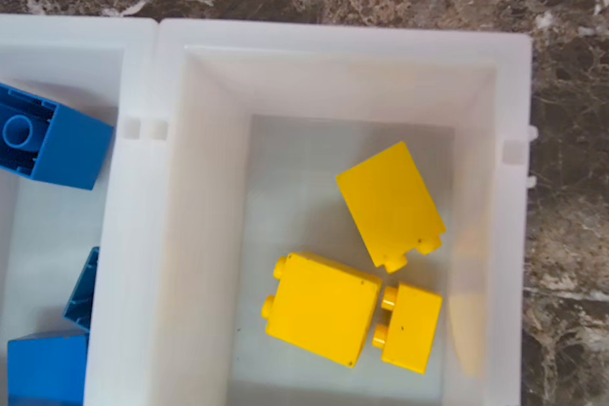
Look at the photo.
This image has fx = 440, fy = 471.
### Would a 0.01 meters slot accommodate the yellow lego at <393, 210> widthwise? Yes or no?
no

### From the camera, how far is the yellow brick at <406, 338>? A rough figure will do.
The camera is 0.19 meters from the yellow brick at <406, 338>.

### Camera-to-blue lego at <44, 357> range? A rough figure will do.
Roughly 0.20 meters.

